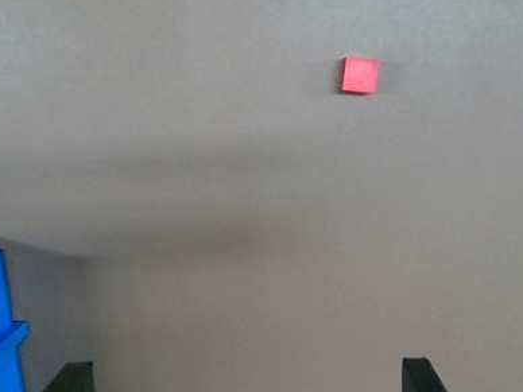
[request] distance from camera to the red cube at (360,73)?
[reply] 54.6 cm
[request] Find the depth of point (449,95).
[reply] 56.1 cm
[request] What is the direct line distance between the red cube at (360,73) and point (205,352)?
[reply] 39.0 cm
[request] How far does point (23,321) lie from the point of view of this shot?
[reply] 68.0 cm
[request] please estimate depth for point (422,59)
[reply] 55.5 cm
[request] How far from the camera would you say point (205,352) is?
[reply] 66.6 cm
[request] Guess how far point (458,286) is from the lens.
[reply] 61.2 cm
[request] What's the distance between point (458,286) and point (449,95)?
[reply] 22.6 cm
